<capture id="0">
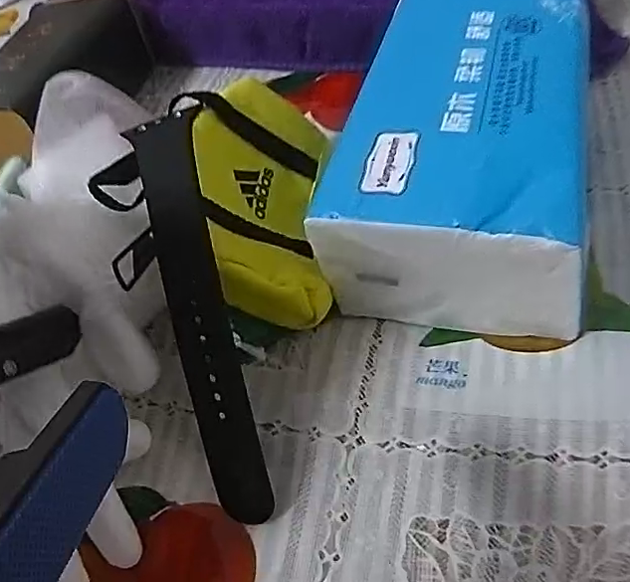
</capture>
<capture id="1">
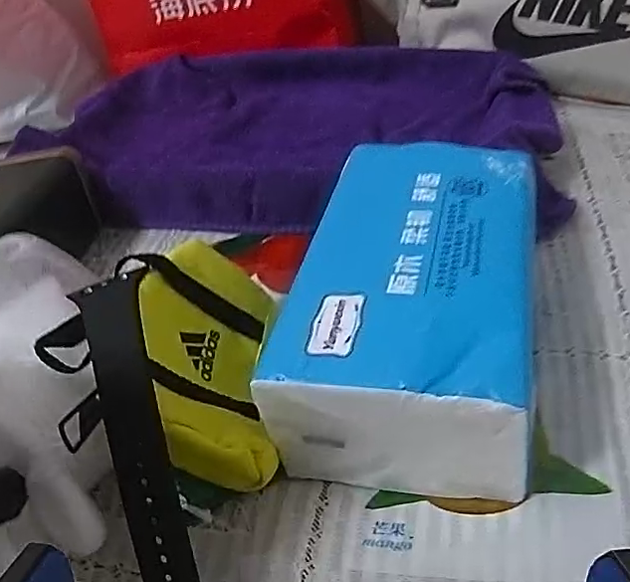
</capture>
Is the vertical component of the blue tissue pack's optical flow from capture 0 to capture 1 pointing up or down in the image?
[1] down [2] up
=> 1
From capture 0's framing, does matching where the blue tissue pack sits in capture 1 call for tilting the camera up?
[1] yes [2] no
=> 1
